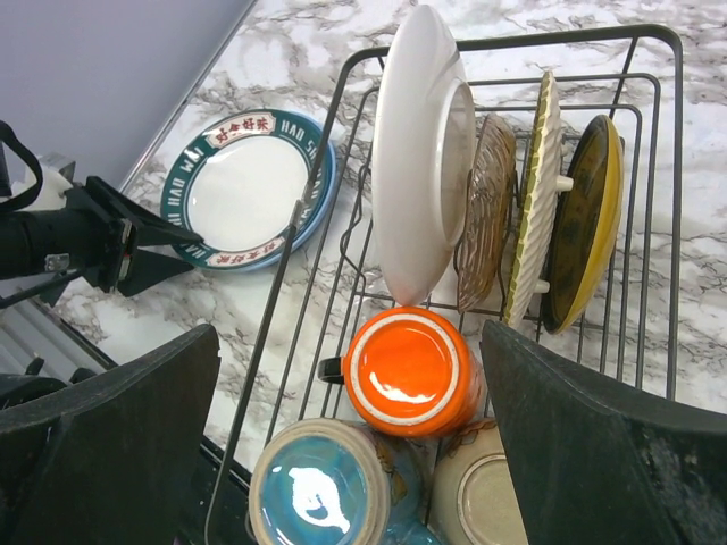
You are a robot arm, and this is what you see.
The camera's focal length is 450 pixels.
### To grab the yellow plate at [588, 210], should the gripper move toward the left or right side of the image?
right

### Is the pixel column number of the yellow plate at [588, 210] higher than that of the image's centre column?
yes

